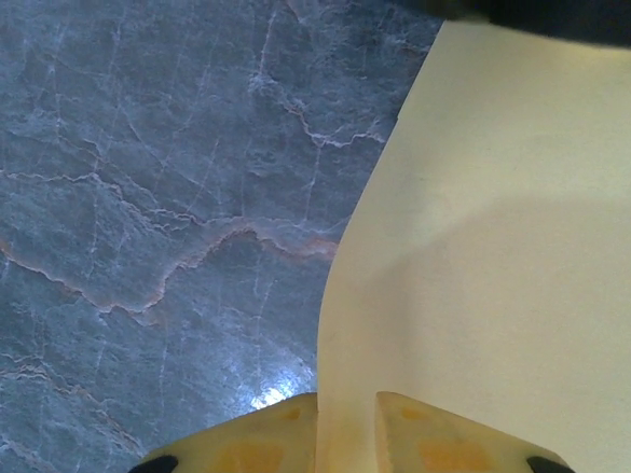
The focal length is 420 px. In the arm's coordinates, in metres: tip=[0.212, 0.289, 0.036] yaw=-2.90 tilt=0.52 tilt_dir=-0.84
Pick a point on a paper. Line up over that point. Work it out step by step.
Paper: pixel (509, 286)
Where the gripper would land: (372, 384)
Offset right in the image ≈ 0.035 m
Offset up in the image ≈ 0.028 m
Image right, in the arm's axes = (cos(yaw), sin(yaw)) = (cos(-2.90), sin(-2.90)) = (-0.971, -0.239)
Image up, in the arm's axes = (-sin(yaw), cos(yaw)) = (0.239, -0.971)
Move = offset right × image right + offset up × image up = 0.035 × (-0.971, -0.239) + 0.028 × (0.239, -0.971) = (-0.027, -0.036) m
Goal = tip + move = (0.212, 0.289) + (-0.027, -0.036) = (0.185, 0.253) m
Distance to move = √((-0.027)² + (-0.036)²) = 0.045 m
Lined up already (within 0.02 m)? 0.045 ≥ 0.02, so no
